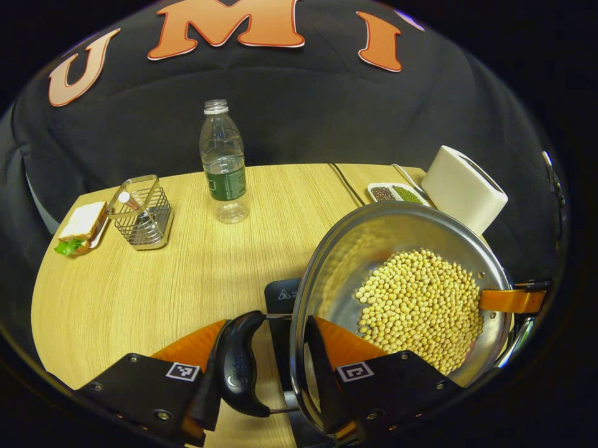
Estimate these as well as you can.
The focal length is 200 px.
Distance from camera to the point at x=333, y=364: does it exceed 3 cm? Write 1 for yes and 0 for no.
1

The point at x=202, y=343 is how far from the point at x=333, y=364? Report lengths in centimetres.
About 7.4 cm.

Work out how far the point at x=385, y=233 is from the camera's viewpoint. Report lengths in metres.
Close to 0.206 m.

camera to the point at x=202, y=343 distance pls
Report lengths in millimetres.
Roughly 86 mm from the viewpoint.

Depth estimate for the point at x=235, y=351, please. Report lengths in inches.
3.4 in, roughly.

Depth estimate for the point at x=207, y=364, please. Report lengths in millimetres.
I'd say 64 mm.

